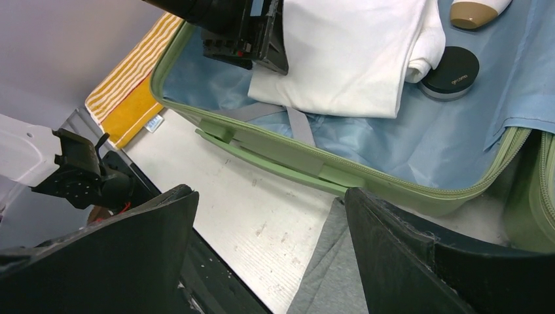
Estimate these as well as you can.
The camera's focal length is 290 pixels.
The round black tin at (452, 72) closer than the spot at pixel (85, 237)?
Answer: no
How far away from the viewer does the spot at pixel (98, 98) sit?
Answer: 0.587 meters
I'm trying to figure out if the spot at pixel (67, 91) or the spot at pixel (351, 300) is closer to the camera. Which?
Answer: the spot at pixel (351, 300)
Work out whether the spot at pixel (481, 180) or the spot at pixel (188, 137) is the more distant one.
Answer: the spot at pixel (188, 137)
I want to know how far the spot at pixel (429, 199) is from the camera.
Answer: 0.223 meters
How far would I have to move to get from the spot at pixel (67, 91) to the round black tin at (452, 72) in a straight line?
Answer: 0.718 meters
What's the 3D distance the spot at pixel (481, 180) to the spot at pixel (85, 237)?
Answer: 0.239 meters
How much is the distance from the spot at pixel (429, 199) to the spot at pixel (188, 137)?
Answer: 0.387 meters
